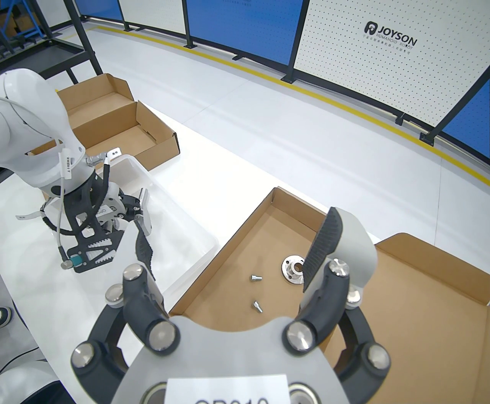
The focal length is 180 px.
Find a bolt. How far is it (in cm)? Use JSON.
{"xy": [255, 278], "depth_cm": 34.0}
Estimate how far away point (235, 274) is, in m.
0.347
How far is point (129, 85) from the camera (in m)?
1.515
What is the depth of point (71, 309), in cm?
30.8
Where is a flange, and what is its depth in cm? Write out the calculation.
Pixel: (293, 267)
Opposite edges: (291, 283), (292, 255)
Size in pixels = √((292 - 291)² + (283 - 255)²) = 28 px
Physical size ≈ 5.1 cm
Distance from the camera = focal length · physical size / size in pixels = 180 · 5.1 / 28 = 32.8 cm
